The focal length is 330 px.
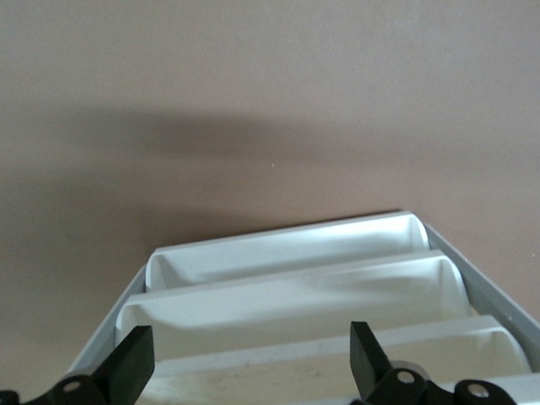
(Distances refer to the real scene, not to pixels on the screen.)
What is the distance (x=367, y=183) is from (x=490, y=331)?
0.538ft

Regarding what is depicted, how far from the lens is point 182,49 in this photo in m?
0.272

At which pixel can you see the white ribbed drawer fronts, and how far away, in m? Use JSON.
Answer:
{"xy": [294, 291], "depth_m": 0.252}

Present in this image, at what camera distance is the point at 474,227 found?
12.97 inches

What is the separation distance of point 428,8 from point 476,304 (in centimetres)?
22.7

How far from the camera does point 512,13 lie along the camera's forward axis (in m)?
0.264

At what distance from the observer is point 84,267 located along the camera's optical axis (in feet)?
1.126

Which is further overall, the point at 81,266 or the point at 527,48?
the point at 81,266

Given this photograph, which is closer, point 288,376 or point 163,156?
point 288,376

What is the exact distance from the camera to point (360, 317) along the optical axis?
252 millimetres

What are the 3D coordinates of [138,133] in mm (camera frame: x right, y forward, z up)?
(-116, 295, 61)

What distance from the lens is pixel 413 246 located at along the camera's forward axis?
298 mm

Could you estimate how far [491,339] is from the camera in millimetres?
178

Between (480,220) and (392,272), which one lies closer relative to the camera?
(392,272)

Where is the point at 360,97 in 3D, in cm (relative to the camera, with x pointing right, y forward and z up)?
(7.8, 28.6, 9.0)

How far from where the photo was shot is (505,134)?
297 millimetres

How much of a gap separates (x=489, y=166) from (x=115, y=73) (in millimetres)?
343

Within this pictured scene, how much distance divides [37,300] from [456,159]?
44.9 centimetres
